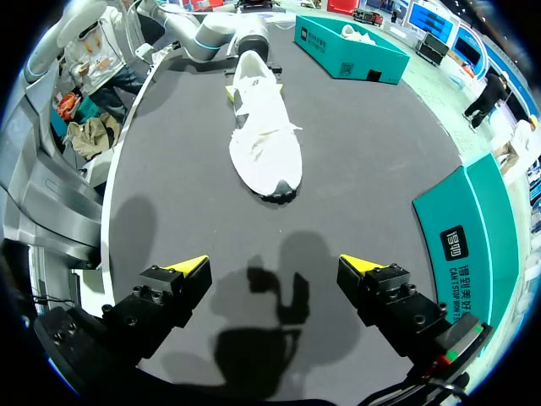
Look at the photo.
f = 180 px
[INFO] point (317, 66) camera range (cm): 46.1
[INFO] est. distance point (299, 198) to point (246, 221) (cm): 9.0
[INFO] point (327, 59) vs point (323, 312) nearer: point (323, 312)
[INFO] point (299, 198) camera distance (cm): 27.9
